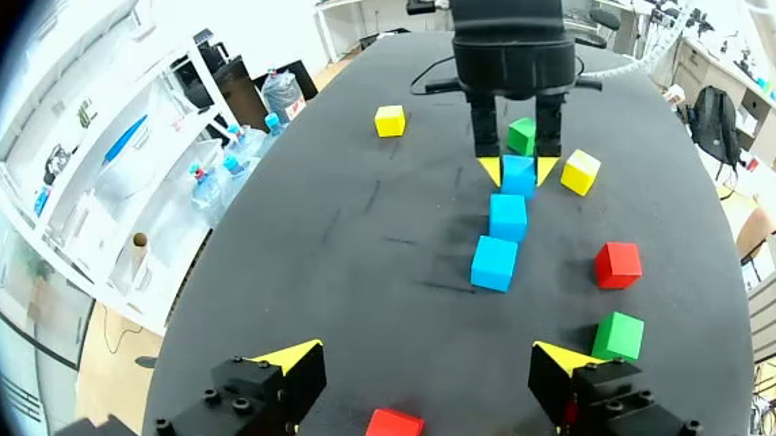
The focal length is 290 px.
Q1. Does the blue cube near x=492, y=268 measure less than 62 millimeters from side to side? Reply YES or NO.
A1. YES

Q2. What distance separates the green cube near x=619, y=333 from the camera in millimeters?
A2. around 160 millimeters

